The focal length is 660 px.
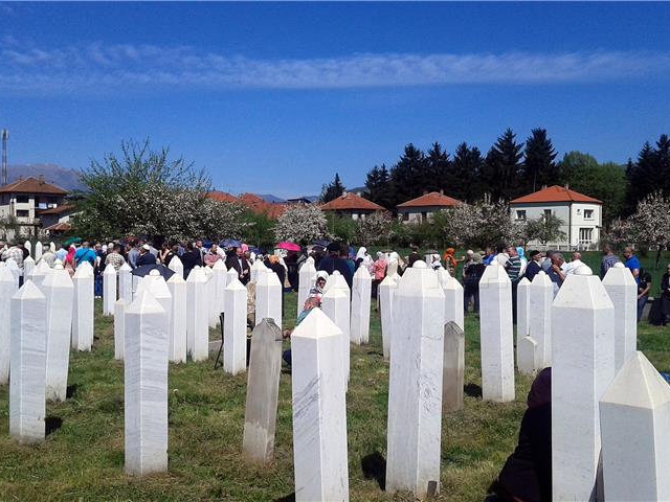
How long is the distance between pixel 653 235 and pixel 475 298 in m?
32.5

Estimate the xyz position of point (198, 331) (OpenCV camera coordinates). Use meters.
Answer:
(-2.25, 1.32, 10.90)

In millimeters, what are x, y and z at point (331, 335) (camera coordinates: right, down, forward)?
(-25, 580, 4570)

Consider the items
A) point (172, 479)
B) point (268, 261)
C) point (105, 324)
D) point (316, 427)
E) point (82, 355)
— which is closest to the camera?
point (316, 427)

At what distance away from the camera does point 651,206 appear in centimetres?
4815

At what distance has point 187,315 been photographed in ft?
37.4

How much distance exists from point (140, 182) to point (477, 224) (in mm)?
33268

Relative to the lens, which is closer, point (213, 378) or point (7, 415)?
point (7, 415)

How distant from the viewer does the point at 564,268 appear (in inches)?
596

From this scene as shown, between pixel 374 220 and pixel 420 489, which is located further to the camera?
pixel 374 220

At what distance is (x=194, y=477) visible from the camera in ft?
18.8

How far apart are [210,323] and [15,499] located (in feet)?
31.4

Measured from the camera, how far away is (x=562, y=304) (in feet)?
14.1

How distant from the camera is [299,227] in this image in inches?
2441

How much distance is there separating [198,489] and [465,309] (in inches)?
568

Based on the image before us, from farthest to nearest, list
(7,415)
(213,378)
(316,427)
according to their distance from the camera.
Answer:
(213,378), (7,415), (316,427)

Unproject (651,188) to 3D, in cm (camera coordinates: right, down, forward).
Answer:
(3571, -702, 7522)

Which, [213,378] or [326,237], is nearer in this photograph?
[213,378]

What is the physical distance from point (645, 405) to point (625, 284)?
491 centimetres

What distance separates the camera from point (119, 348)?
1104cm

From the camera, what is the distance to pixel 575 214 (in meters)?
77.5

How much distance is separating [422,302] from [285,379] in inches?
197

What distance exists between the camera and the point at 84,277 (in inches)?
474
